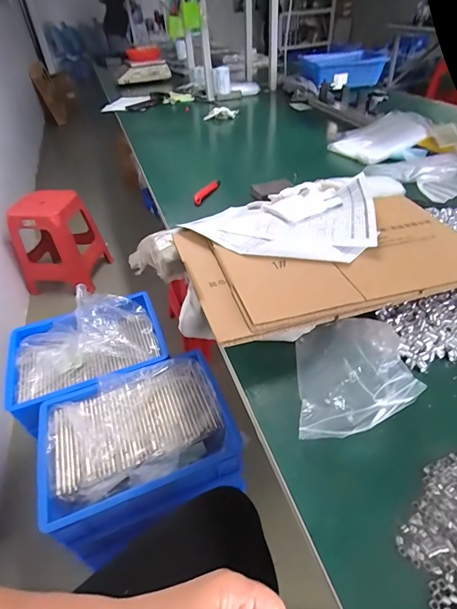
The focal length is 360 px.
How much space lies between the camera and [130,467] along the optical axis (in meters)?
0.750

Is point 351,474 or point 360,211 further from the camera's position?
point 360,211

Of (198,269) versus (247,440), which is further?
(247,440)

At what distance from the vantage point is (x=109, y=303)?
1.076m

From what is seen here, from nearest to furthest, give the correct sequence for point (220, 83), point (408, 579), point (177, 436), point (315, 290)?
point (408, 579), point (315, 290), point (177, 436), point (220, 83)

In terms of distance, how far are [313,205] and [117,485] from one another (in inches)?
26.78

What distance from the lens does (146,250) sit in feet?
2.199

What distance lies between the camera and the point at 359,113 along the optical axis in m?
1.264

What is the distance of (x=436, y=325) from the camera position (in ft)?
1.654

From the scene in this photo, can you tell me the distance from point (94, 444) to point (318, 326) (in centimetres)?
56.2

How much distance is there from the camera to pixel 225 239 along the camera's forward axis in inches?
23.68

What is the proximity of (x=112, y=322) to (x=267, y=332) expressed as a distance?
632mm

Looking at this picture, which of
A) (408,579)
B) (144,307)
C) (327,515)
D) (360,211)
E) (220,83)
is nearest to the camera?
(408,579)

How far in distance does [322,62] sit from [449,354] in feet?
4.861

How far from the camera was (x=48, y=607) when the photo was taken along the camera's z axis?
262 millimetres

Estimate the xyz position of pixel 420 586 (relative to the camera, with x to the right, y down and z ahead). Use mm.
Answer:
(160, 236, 299)

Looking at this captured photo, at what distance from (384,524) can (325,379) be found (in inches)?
6.23

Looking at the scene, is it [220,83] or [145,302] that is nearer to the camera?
[145,302]

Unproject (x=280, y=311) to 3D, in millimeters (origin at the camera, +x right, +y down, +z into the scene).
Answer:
(74, 10, 507)

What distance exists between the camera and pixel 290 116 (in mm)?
1592

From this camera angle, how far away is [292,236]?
0.602 metres

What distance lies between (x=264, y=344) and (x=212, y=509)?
0.934ft

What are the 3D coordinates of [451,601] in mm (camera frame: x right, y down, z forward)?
(180, 240, 289)
